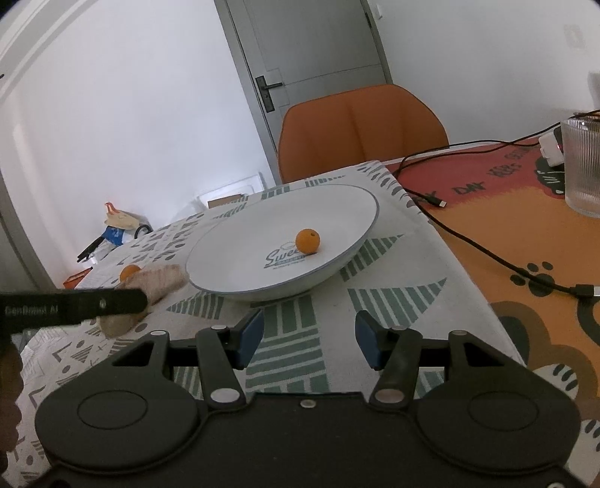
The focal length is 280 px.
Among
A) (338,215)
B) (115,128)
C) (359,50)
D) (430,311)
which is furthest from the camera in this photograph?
(115,128)

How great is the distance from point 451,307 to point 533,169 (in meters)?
0.335

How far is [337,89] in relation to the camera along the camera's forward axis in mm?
1455

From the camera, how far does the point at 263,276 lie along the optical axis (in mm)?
267

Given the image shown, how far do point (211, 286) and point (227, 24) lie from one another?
5.607ft

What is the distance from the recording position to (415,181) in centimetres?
39.2

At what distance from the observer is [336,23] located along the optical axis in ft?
4.097

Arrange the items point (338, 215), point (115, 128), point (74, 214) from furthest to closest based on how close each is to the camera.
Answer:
point (74, 214)
point (115, 128)
point (338, 215)

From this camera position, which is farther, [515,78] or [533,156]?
[515,78]

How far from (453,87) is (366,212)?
3.176 feet

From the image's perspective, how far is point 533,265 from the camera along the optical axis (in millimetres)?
176

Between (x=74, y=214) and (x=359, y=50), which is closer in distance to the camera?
(x=359, y=50)

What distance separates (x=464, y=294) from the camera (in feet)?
0.542

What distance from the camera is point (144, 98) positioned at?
139.2 cm

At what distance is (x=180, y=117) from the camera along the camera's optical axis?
1482mm

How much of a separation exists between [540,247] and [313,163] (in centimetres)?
60.0

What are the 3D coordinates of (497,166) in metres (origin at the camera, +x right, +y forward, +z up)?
(0.301, 0.360, 0.131)

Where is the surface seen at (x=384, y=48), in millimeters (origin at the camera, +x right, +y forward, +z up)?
(449, 1298, 1168)

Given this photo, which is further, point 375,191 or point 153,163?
point 153,163

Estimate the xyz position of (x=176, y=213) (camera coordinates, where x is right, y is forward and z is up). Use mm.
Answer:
(-911, 1776, 236)

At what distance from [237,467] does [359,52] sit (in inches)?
70.61

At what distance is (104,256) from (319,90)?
189.4 cm

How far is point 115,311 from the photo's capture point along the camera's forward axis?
13.0 cm
